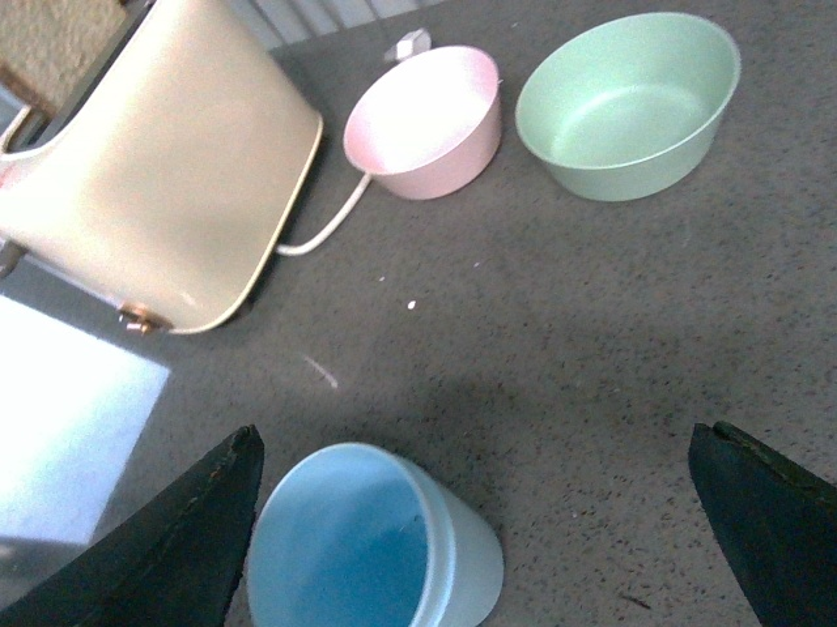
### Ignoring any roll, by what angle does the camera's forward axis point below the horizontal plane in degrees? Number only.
52

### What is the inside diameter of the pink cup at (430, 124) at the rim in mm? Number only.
108

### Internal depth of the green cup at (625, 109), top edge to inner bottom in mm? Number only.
42

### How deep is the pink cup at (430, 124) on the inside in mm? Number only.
41

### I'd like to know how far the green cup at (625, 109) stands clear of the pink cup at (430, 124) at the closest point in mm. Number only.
14

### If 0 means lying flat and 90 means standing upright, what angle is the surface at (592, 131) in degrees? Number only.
2

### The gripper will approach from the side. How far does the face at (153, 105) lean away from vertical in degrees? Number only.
5

